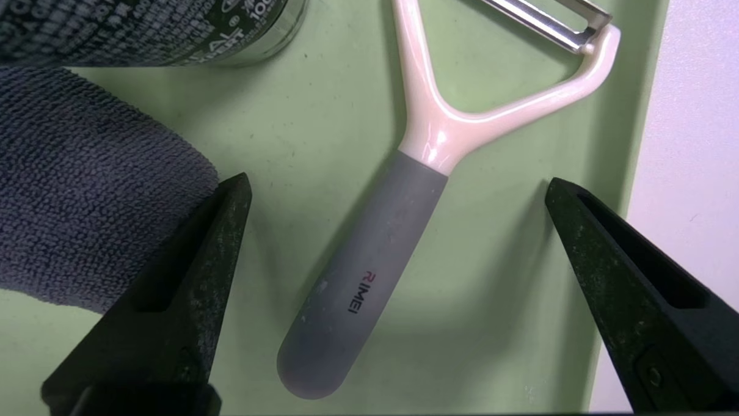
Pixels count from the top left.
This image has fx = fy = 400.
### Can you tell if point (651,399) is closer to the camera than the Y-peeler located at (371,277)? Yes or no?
yes

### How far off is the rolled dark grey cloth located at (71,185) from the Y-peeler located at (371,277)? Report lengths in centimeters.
7.6 centimetres

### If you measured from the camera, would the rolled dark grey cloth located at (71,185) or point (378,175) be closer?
the rolled dark grey cloth located at (71,185)

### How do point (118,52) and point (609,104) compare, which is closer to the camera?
point (118,52)

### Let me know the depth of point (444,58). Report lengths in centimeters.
11.6 centimetres

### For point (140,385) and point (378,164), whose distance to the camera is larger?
point (378,164)

